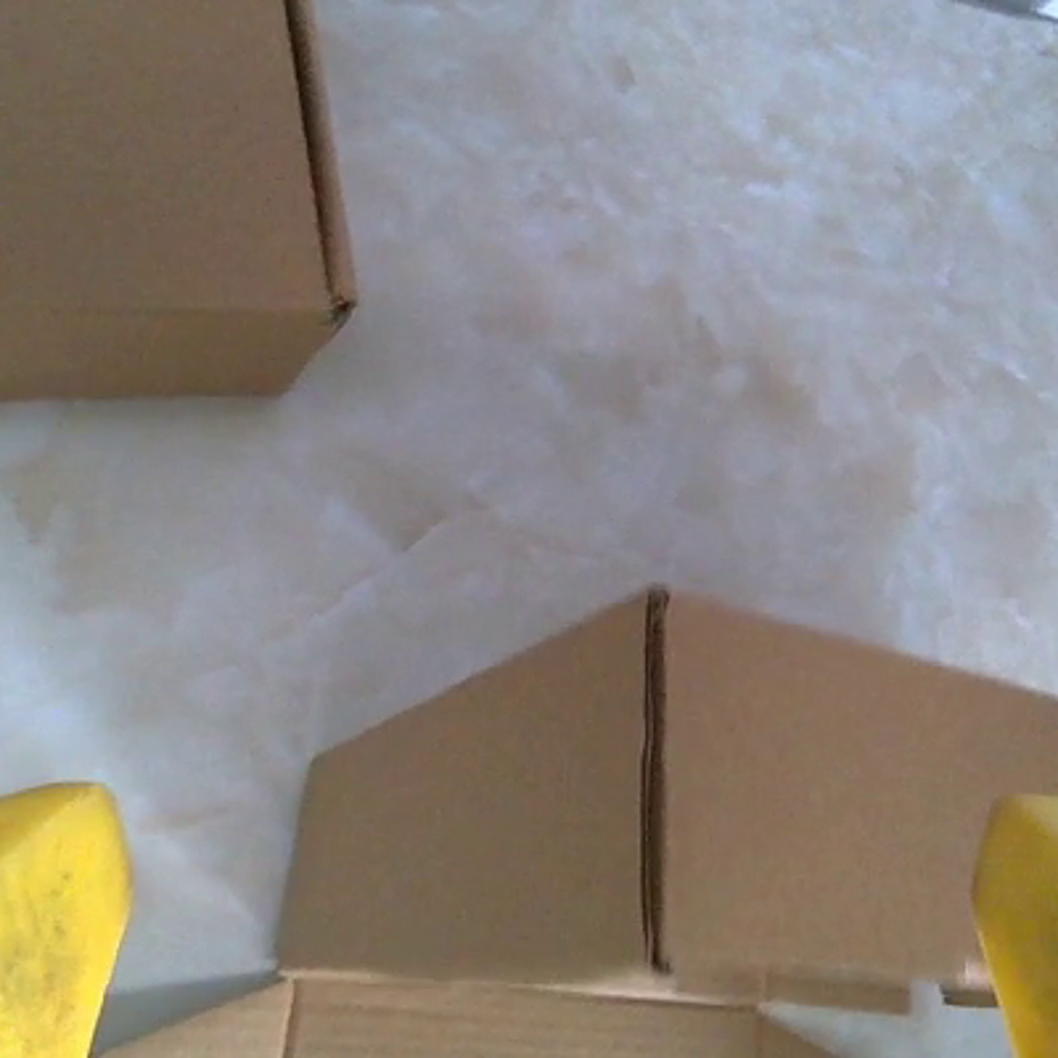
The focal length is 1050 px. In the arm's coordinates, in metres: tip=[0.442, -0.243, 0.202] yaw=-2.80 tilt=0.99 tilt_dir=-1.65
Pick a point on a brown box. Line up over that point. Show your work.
Brown box: pixel (310, 1035)
Going straight down, the gripper lands at: (136, 886)
Offset right in the picture ≈ 0.044 m
Offset up in the picture ≈ -0.032 m
Picture right, in the arm's axes = (cos(yaw), sin(yaw)) = (cos(-2.80), sin(-2.80)) = (-0.942, -0.335)
Picture up, in the arm's axes = (-sin(yaw), cos(yaw)) = (0.335, -0.942)
Move = offset right × picture right + offset up × picture up = 0.044 × (-0.942, -0.335) + (-0.032) × (0.335, -0.942) = (-0.052, 0.015) m
New position = tip + move = (0.442, -0.243) + (-0.052, 0.015) = (0.390, -0.228) m
Length of the move = √((-0.052)² + 0.015²) = 0.054 m
Lined up before the move (within 0.02 m)? 0.054 ≥ 0.02, so no
